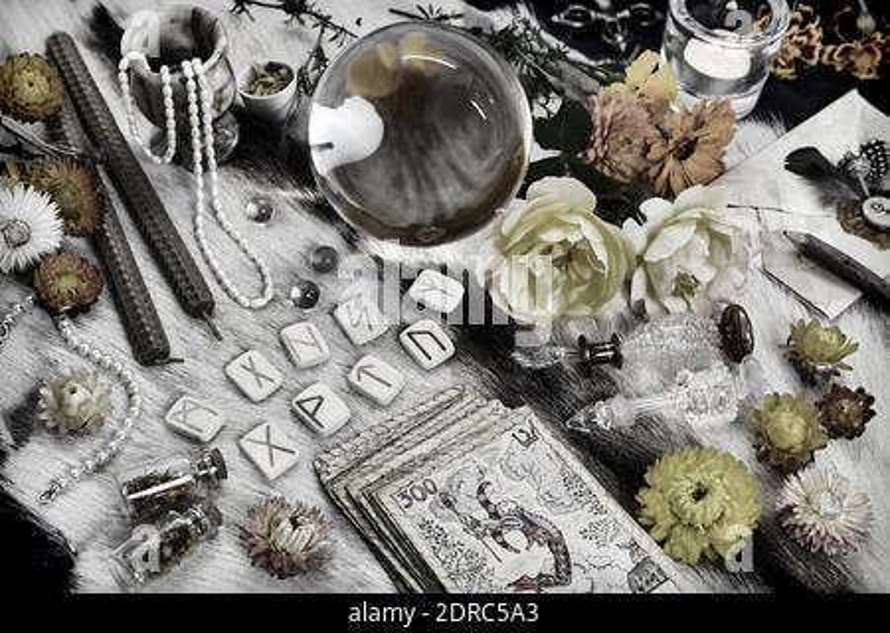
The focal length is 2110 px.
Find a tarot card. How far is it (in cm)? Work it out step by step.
Pixel: (523, 523)
Edges: (380, 487), (693, 586)
Span in the image = sqrt((693 - 380)^2 + (586 - 487)^2) = 328 px
Actual span: about 13.5 cm
Distance = focal length * actual span / span in the image = 2110 * 13.5 / 328 = 86.8 cm
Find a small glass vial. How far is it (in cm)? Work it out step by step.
Pixel: (163, 544)
Edges: (115, 576), (216, 509)
Span in the image = sqrt((216 - 115)^2 + (576 - 509)^2) = 121 px
Actual span: about 4.9 cm
Distance = focal length * actual span / span in the image = 2110 * 4.9 / 121 = 85.4 cm
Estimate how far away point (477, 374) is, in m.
0.918
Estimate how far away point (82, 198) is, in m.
0.926
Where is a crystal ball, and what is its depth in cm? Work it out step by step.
Pixel: (420, 133)
Edges: (313, 163), (527, 103)
Span in the image = sqrt((527 - 313)^2 + (163 - 103)^2) = 222 px
Actual span: about 9.0 cm
Distance = focal length * actual span / span in the image = 2110 * 9.0 / 222 = 85.5 cm
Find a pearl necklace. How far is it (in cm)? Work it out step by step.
Pixel: (198, 157)
Edges: (141, 54), (256, 309)
Span in the image = sqrt((256 - 141)^2 + (309 - 54)^2) = 280 px
Actual span: about 12.2 cm
Distance = focal length * actual span / span in the image = 2110 * 12.2 / 280 = 91.9 cm
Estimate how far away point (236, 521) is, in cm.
87.4
